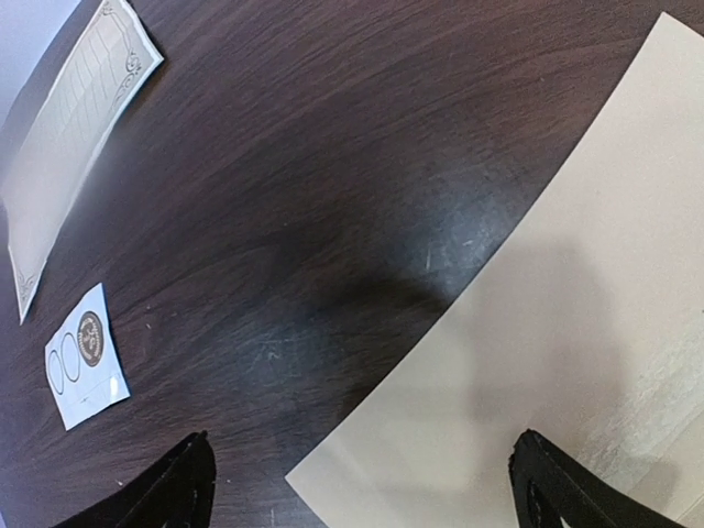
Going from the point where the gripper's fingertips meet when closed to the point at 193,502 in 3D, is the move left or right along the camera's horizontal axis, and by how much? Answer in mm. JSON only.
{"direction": "left", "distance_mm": 45}

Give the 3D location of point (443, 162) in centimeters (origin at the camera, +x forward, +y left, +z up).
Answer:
(11.1, -2.7, 3.1)

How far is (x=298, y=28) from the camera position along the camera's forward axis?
0.454 ft

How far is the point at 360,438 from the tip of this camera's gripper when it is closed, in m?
0.022

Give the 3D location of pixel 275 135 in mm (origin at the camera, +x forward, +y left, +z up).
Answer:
(136, 32, 48)

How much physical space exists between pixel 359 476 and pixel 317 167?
0.354 feet

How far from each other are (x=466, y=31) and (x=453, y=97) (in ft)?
0.093

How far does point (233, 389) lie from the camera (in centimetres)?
13.5

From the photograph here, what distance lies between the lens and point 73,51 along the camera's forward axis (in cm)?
24.8

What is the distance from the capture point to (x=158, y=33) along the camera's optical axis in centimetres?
18.4

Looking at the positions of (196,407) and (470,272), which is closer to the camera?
(470,272)

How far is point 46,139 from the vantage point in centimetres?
24.4

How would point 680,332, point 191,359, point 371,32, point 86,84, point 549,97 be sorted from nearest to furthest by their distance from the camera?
point 680,332
point 549,97
point 371,32
point 191,359
point 86,84

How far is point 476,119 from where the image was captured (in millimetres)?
108

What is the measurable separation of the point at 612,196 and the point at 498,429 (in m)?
0.076

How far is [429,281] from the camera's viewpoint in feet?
0.361

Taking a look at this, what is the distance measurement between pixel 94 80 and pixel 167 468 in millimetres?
282

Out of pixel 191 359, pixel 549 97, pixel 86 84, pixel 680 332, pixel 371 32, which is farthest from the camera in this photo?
pixel 86 84

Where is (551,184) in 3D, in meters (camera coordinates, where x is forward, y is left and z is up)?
(0.098, -0.057, 0.023)

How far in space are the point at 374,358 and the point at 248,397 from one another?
0.055m

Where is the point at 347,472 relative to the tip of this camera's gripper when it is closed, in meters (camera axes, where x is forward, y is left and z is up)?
(0.022, 0.005, -0.018)

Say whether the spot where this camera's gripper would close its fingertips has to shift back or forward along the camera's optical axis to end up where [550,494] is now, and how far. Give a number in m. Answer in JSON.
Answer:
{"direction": "back", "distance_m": 0.024}

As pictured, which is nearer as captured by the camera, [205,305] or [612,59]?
[612,59]

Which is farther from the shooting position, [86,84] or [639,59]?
[86,84]

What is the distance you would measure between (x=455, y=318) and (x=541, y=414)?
0.128ft

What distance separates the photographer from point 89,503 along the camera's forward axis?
7.34 inches

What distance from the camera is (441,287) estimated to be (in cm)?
10.8
